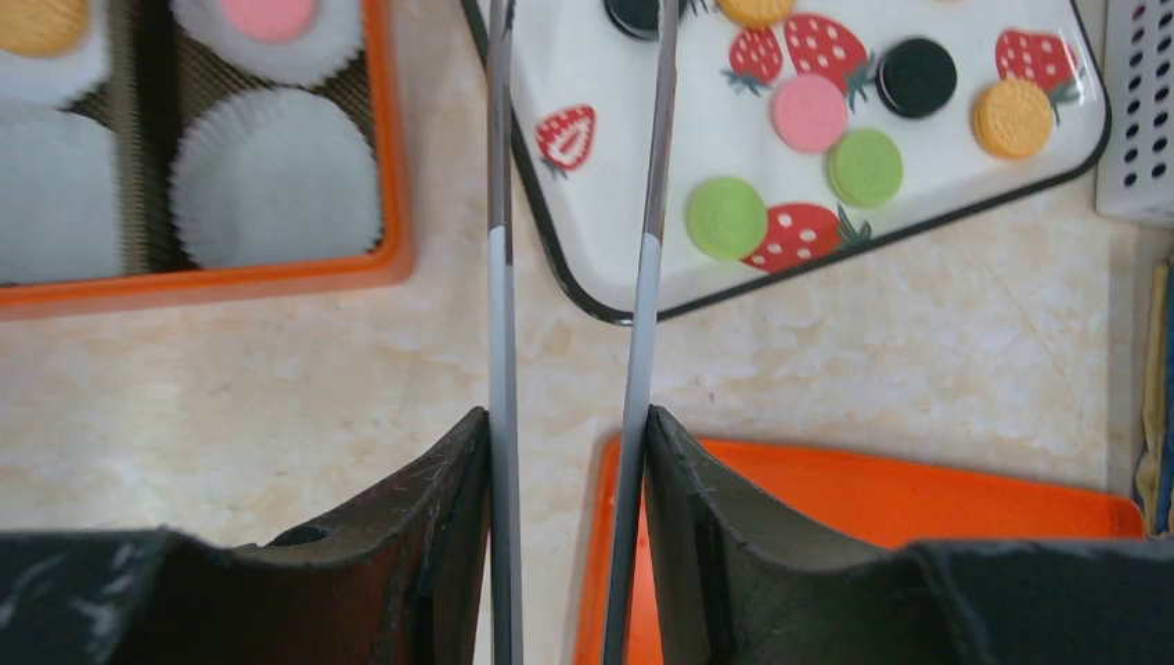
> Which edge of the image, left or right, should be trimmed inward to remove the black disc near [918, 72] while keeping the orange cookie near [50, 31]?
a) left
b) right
b
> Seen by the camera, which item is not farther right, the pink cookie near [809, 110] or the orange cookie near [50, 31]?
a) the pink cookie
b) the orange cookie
b
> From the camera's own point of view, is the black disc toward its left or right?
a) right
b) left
a
